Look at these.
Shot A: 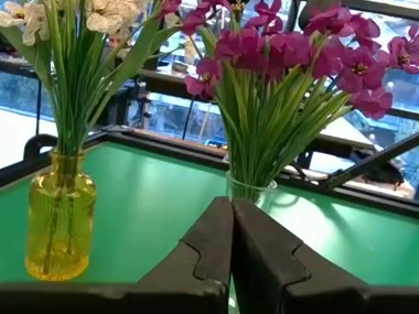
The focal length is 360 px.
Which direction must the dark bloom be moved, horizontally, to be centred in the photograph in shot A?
Left
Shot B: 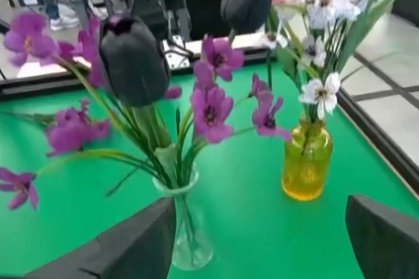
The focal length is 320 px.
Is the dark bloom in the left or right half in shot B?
Left
